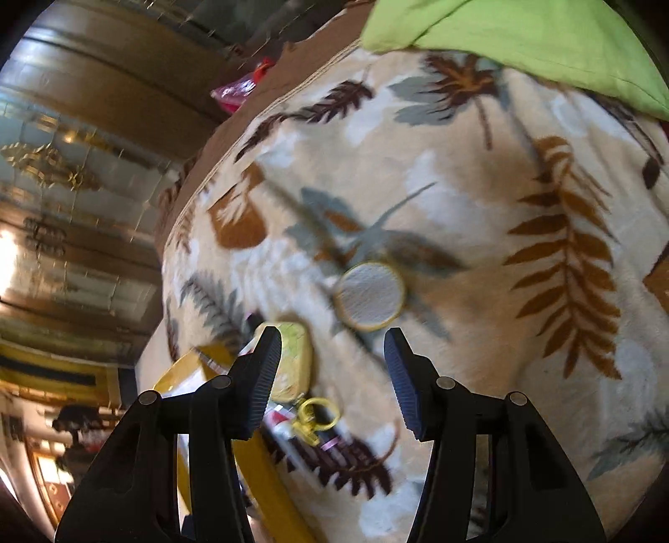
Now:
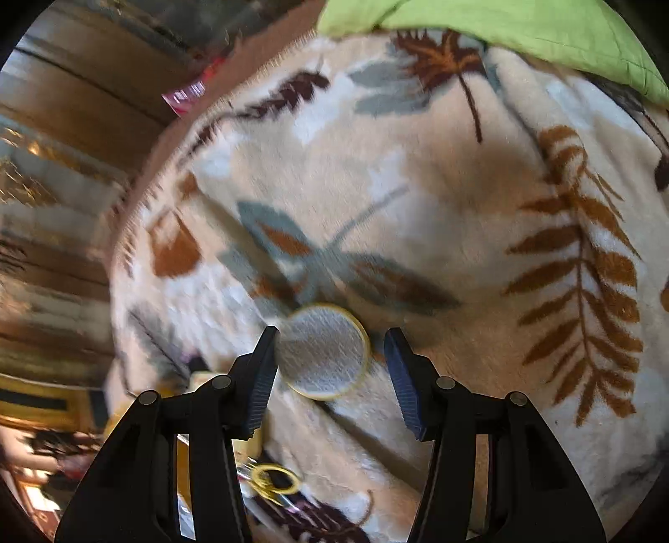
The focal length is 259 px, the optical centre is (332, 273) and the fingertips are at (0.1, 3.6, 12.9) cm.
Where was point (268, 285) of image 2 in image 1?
[327, 253]
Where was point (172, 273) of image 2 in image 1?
[237, 246]
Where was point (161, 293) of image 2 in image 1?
[226, 263]
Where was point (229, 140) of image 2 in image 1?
[290, 137]
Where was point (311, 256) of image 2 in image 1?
[361, 232]
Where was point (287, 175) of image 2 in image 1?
[341, 169]
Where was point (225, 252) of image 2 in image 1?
[289, 229]
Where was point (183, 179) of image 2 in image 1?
[246, 168]
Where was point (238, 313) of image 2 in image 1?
[299, 276]
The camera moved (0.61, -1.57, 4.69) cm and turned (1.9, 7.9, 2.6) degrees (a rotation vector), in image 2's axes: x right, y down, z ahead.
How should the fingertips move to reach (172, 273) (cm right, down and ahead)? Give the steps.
In image 1: (237, 246)
Lens distortion: too large to triangulate
Depth ≈ 19.8 cm
Right of the camera ≈ -14.2 cm
Down from the camera ≈ 0.0 cm
From the fingertips = (right, down, depth) - fingertips = (-14.2, 0.0, 19.8) - (0.1, 3.6, 12.9) = (-14.3, -3.6, 6.9) cm
Between the fingers? no
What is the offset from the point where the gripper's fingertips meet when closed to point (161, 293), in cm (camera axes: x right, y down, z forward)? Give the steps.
In image 1: (226, 263)
Lens distortion: too large to triangulate
Depth ≈ 20.1 cm
Right of the camera ≈ -15.8 cm
Down from the camera ≈ 1.9 cm
From the fingertips = (right, down, depth) - fingertips = (-15.8, 1.9, 20.1) - (0.1, 3.6, 12.9) = (-15.9, -1.7, 7.2) cm
Between the fingers? no
